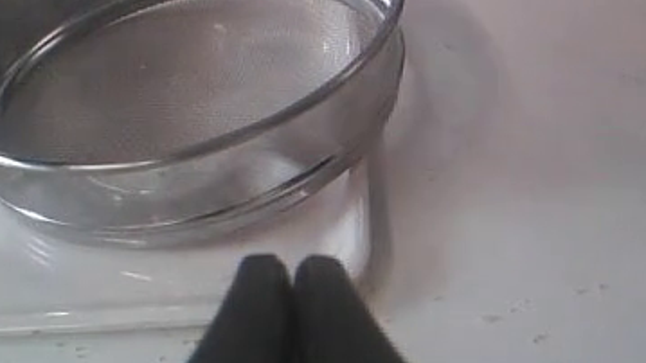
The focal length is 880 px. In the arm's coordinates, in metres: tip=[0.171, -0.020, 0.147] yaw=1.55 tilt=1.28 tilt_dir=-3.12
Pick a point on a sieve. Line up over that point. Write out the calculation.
Sieve: at (170, 72)
Spot straight below the gripper: below the picture
Offset right in the picture ≈ -0.071 m
Offset up in the picture ≈ 0.281 m
Picture right, in the arm's axes = (cos(yaw), sin(yaw)) = (cos(1.55), sin(1.55)) = (0.021, 1.000)
Picture up, in the arm's axes = (-sin(yaw), cos(yaw)) = (-1.000, 0.021)
Move = offset right × picture right + offset up × picture up = -0.071 × (0.021, 1.000) + 0.281 × (-1.000, 0.021) = (-0.282, -0.065) m
Target = tip + move = (0.171, -0.020) + (-0.282, -0.065) = (-0.111, -0.085) m
Length of the move = √((-0.282)² + (-0.065)²) = 0.289 m
Lined up before the move (within 0.02 m)? 0.289 ≥ 0.02, so no
